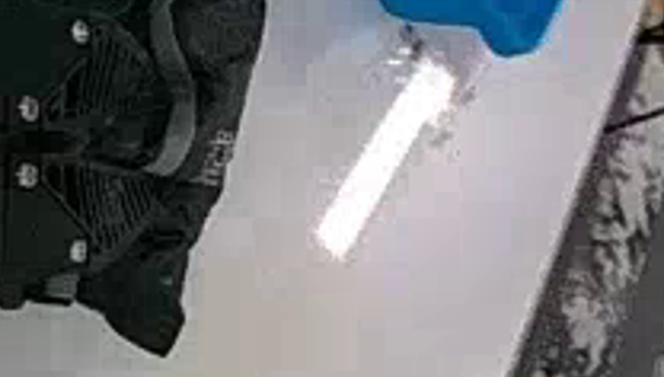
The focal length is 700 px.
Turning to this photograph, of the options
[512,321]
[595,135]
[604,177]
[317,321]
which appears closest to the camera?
[317,321]

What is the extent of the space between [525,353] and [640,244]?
2.724 ft

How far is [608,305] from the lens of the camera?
2.19 meters

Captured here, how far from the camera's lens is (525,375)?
5.996 feet

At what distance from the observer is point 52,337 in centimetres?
24.2

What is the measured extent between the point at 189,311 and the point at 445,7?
0.17 metres

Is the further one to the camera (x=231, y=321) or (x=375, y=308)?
(x=375, y=308)

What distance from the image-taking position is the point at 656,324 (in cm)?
245.7

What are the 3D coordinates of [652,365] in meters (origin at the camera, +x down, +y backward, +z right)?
(0.624, -2.409, 1.132)

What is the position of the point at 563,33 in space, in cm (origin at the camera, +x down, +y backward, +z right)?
(-11.4, -49.1, 17.0)

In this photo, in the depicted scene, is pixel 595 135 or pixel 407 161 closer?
pixel 407 161

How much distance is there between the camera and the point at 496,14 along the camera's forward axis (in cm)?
29.3

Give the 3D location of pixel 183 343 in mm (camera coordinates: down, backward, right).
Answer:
(59, -275, -56)

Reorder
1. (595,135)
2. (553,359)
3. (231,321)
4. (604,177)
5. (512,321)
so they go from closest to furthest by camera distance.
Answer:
(231,321) → (512,321) → (595,135) → (553,359) → (604,177)

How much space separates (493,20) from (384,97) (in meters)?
0.08

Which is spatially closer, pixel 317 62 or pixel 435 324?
pixel 317 62

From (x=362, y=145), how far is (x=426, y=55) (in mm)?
74

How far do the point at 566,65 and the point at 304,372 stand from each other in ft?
1.01

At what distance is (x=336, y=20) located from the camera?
1.097 ft

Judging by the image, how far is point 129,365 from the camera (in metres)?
0.26

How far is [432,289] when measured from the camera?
37.7 centimetres

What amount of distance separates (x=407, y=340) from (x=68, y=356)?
175 mm

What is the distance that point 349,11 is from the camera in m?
0.34
